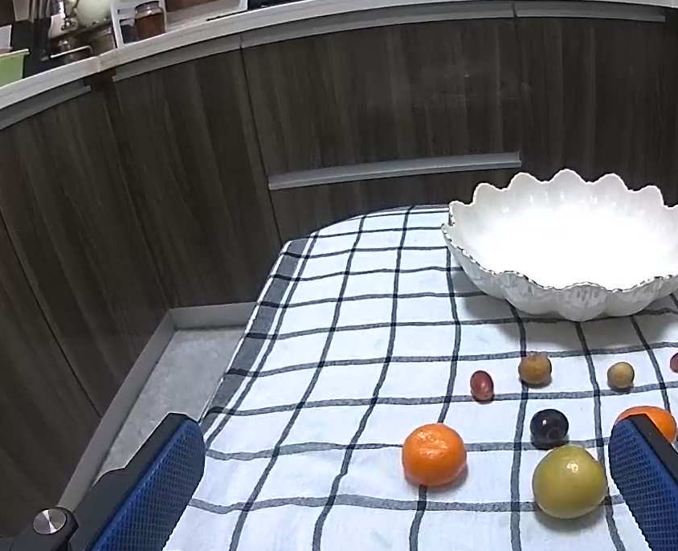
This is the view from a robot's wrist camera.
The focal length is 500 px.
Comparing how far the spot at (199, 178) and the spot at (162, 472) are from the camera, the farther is the spot at (199, 178).
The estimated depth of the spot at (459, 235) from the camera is 52.7 cm.
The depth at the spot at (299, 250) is 65.8 cm.
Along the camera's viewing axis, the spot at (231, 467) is 35.5 cm out.
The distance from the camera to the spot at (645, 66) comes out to 87.8 cm.
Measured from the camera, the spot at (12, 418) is 72.1 cm away.
